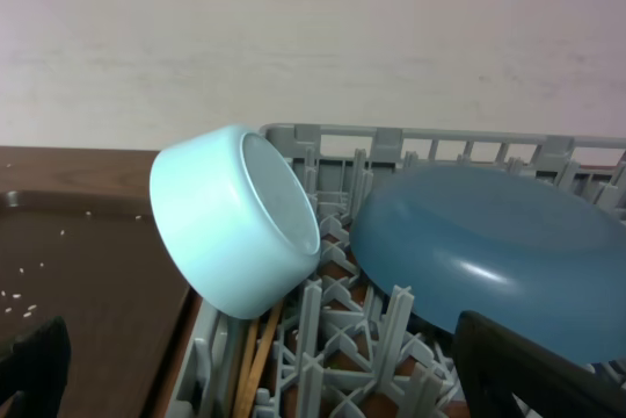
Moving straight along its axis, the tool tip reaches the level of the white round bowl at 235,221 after 94 millimeters.
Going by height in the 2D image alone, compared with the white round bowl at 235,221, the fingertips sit lower.
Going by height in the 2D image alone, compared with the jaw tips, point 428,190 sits higher.
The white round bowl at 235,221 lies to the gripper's left.
